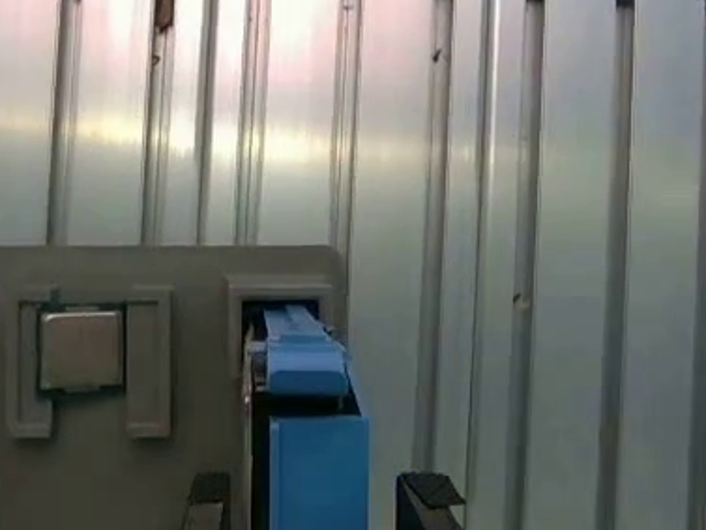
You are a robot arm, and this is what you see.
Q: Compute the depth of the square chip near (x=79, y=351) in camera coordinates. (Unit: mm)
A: Its depth is about 286 millimeters.
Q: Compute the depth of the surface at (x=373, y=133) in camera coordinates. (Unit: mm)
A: Its depth is about 318 millimeters.
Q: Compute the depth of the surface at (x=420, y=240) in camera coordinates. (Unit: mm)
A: Its depth is about 321 millimeters.
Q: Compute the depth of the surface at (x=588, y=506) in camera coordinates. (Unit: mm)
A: Its depth is about 334 millimeters.
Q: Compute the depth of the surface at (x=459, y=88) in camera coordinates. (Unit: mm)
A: Its depth is about 322 millimeters.
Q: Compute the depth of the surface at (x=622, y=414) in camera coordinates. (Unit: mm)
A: Its depth is about 335 millimeters.
